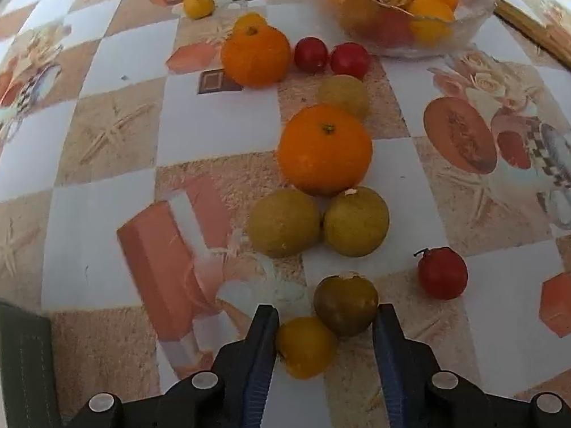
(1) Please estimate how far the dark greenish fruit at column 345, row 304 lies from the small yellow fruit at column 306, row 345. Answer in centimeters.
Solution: 1.9cm
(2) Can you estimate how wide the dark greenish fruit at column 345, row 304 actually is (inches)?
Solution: 0.9in
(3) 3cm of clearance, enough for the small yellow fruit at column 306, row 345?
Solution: yes
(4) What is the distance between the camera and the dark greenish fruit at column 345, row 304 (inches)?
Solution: 4.5in
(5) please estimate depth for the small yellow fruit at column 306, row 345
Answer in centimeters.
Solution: 11.0cm
